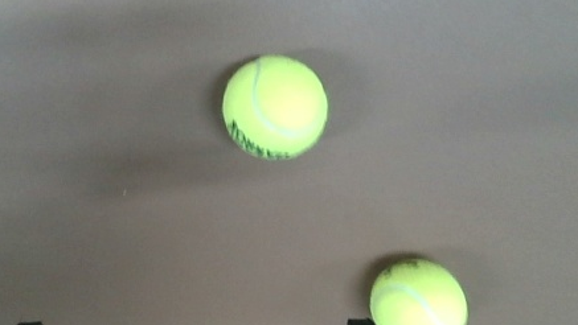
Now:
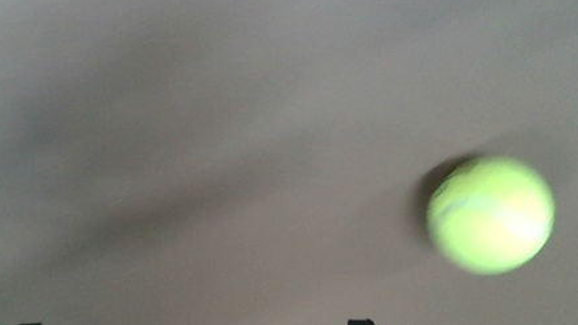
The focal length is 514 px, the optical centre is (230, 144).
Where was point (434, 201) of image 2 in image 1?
[379, 280]
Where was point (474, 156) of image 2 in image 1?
[417, 256]
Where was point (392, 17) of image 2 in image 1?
[390, 126]
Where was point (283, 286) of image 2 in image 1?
[233, 311]
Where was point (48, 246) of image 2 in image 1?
[54, 213]
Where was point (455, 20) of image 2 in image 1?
[438, 145]
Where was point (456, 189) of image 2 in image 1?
[397, 277]
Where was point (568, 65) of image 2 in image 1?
[513, 208]
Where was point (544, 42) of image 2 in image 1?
[500, 185]
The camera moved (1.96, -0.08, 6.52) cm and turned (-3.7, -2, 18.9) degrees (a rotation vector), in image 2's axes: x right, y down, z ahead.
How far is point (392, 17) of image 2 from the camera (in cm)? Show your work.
In image 1: (390, 126)
Lens distortion: small
Without the rotation = (390, 126) rotated by (3.7, 2, -18.9) degrees = (391, 38)
Parallax in y = 38 - 17 = 21 px
Pixels from centre = 38 - 144 = -106 px
Depth = (focal length * move down - pixels from centre * move ahead) / parallax = (514 * (-0.08) - (-106) * 6.52) / 21 = (-41.12 - (-691.12)) / 21 = 650 / 21 = 31.0 cm
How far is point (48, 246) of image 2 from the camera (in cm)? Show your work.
In image 1: (54, 213)
Lens distortion: small
Without the rotation = (54, 213) rotated by (3.7, 2, -18.9) degrees = (101, 229)
Parallax in x = 101 - 48 = 53 px
Pixels from centre = 101 - 230 = -129 px
Depth = (focal length * move right - pixels from centre * move ahead) / parallax = (514 * 1.96 - (-129) * 6.52) / 53 = (1007.44 - (-841.08)) / 53 = 1848.52 / 53 = 34.9 cm
